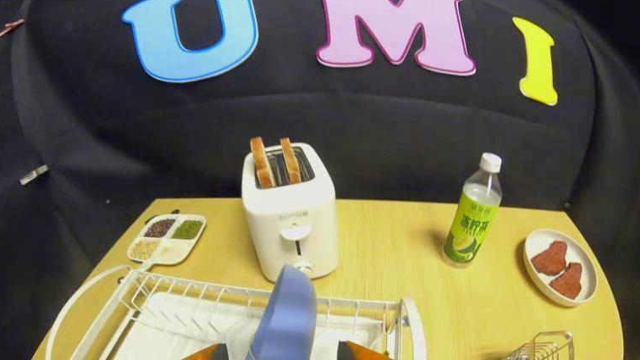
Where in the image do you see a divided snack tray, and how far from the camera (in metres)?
[167,240], 0.485 metres

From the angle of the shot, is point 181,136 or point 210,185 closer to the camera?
point 181,136

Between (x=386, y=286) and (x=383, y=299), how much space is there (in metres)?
0.03

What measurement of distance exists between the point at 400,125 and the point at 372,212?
0.733 feet

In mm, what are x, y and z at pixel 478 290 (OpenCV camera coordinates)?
(263, 183, 359)

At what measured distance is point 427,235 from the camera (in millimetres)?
499

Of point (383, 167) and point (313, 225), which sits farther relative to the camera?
point (383, 167)

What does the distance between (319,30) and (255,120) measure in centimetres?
26.3

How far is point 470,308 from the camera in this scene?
1.077ft

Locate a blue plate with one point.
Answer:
(276, 359)

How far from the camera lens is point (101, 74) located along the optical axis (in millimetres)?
484

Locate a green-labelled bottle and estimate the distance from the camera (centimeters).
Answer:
(473, 211), 35.8 centimeters

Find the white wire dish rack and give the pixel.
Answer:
(130, 318)

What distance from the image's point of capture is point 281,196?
341mm

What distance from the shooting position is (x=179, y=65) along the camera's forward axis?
19.63 inches

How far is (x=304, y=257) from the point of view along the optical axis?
370mm

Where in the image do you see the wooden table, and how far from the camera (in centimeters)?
(403, 257), 44.6 centimeters

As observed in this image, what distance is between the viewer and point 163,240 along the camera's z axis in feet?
1.58

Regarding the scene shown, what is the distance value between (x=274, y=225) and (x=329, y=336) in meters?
0.18

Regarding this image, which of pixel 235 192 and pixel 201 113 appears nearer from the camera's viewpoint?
pixel 201 113

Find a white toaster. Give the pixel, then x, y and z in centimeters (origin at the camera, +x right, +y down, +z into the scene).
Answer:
(289,216), at (-3.7, 5.0, 33.3)

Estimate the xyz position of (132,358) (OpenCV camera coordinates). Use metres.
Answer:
(-0.259, 0.272, 0.239)

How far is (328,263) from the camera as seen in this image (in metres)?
0.39
